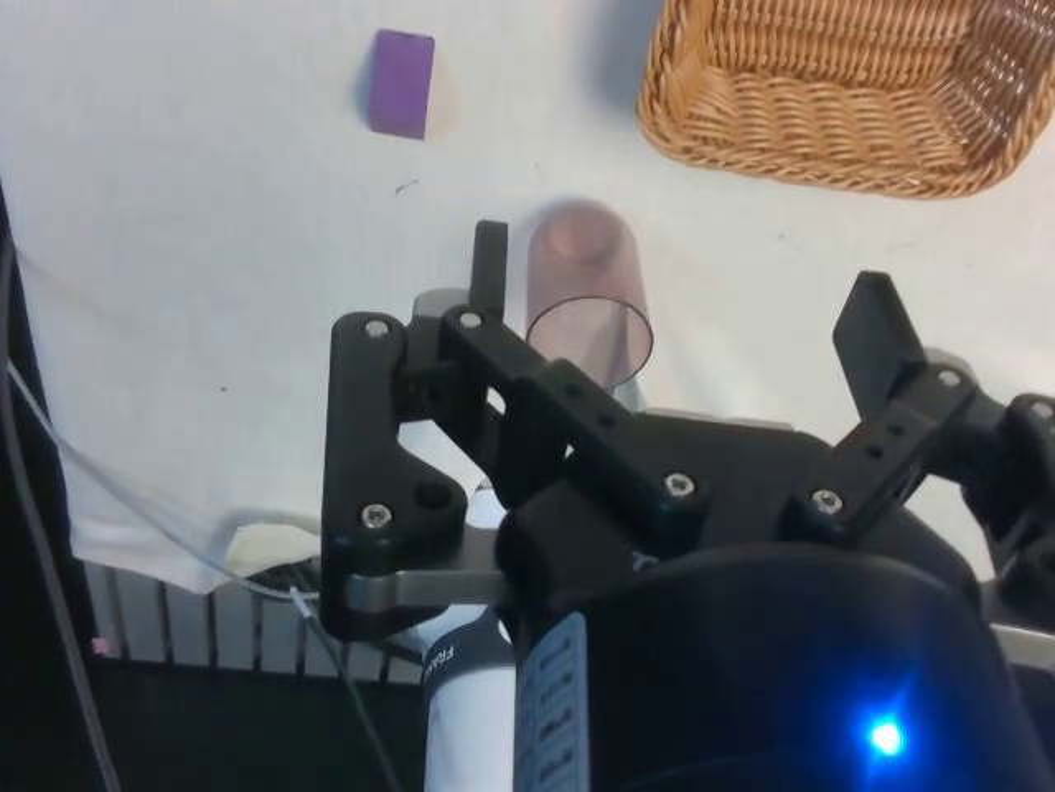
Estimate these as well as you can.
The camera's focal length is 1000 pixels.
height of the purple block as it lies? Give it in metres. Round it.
0.03
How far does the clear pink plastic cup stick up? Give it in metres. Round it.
0.10
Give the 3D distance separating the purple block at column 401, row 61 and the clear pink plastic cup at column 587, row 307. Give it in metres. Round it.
0.18
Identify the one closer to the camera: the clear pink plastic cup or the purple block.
purple block
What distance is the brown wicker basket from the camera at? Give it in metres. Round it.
0.52
